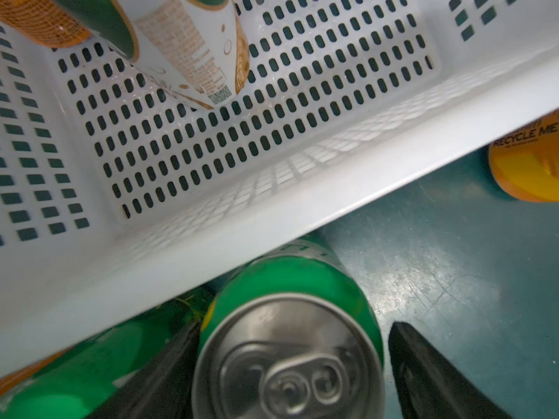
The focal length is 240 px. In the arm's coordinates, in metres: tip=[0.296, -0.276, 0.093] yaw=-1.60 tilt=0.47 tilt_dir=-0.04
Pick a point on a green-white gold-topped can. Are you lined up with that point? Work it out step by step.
Green-white gold-topped can: pixel (291, 345)
Spot straight below the gripper: (298, 335)
Error right in the picture ≈ -0.002 m
Error up in the picture ≈ 0.010 m (as if seen from straight overhead; perspective puts the point's pixel below the landing spot)
Picture right, in the arm's axes = (cos(yaw), sin(yaw)) = (cos(-1.60), sin(-1.60)) = (-0.029, -1.000)
Picture up, in the arm's axes = (-sin(yaw), cos(yaw)) = (1.000, -0.029)
Move = error right * picture right + error up * picture up = -0.002 * (-0.029, -1.000) + 0.010 * (1.000, -0.029) = (0.010, 0.002) m
Target = tip + move = (0.296, -0.276) + (0.010, 0.002) = (0.306, -0.274) m
Length of the move = sqrt(0.010^2 + 0.002^2) = 0.010 m
Lined up (within 0.02 m)? 0.010 < 0.02, so yes
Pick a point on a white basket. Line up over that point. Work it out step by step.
White basket: pixel (128, 194)
Spot straight below the gripper: (298, 335)
Error right in the picture ≈ -0.123 m
Error up in the picture ≈ 0.056 m
Picture right, in the arm's axes = (cos(yaw), sin(yaw)) = (cos(-1.60), sin(-1.60)) = (-0.029, -1.000)
Picture up, in the arm's axes = (-sin(yaw), cos(yaw)) = (1.000, -0.029)
Move = error right * picture right + error up * picture up = -0.123 * (-0.029, -1.000) + 0.056 * (1.000, -0.029) = (0.060, 0.121) m
Target = tip + move = (0.296, -0.276) + (0.060, 0.121) = (0.356, -0.155) m
Length of the move = sqrt(0.060^2 + 0.121^2) = 0.135 m
Lined up before the move (within 0.02 m)? 0.135 >= 0.02, so no
